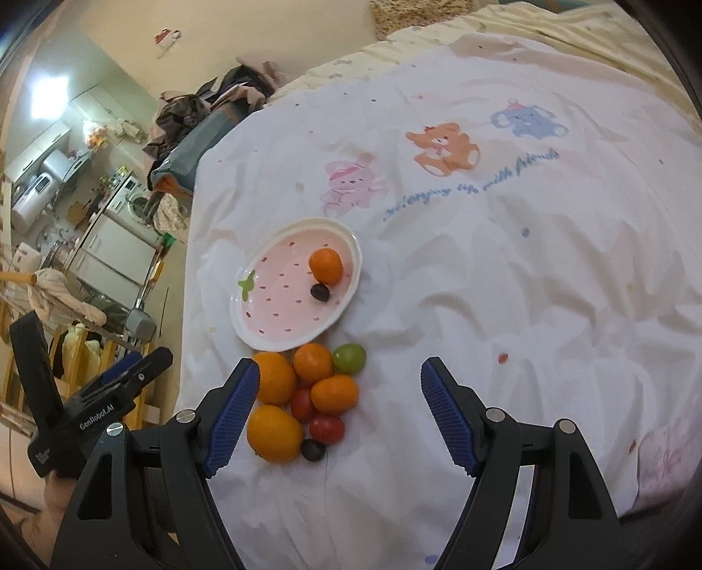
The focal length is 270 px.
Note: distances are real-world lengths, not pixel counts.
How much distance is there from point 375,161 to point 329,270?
22.0cm

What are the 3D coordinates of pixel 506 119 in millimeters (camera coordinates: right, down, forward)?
(263, -273, 302)

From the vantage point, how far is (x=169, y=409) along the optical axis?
1148 mm

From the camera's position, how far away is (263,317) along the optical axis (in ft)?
1.170

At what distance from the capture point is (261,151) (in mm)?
604

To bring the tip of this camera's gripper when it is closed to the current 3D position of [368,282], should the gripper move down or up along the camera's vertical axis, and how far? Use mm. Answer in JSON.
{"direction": "up", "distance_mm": 47}

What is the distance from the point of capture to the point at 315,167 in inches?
18.59

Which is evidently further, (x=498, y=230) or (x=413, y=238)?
(x=413, y=238)

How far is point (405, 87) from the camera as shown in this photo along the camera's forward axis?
48.5cm

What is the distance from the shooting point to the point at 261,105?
83.6cm

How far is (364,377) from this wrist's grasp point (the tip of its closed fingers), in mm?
136

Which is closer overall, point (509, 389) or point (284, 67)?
point (509, 389)

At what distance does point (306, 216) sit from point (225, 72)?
1419mm

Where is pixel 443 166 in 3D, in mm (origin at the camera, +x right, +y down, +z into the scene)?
(146, -177, 332)

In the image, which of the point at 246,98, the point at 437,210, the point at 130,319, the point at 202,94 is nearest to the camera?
the point at 437,210

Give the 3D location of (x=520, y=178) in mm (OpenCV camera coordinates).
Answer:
(216, -136, 252)

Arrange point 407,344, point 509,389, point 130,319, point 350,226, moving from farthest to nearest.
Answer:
point 130,319 → point 350,226 → point 407,344 → point 509,389

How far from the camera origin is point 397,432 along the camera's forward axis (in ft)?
0.660

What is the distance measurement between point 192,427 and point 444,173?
1.251 ft

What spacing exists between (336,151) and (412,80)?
1.020 feet

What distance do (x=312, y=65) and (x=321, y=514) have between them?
1.702 meters

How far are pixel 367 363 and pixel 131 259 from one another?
8.967ft

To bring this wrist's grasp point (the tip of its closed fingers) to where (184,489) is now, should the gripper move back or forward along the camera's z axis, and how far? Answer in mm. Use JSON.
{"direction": "back", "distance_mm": 85}

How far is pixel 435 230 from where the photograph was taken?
281 mm

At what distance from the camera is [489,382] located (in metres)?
0.187

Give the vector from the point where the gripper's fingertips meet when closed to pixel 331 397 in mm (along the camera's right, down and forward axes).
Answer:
(-9, 59, 103)

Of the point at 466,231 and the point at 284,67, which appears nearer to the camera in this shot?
the point at 466,231
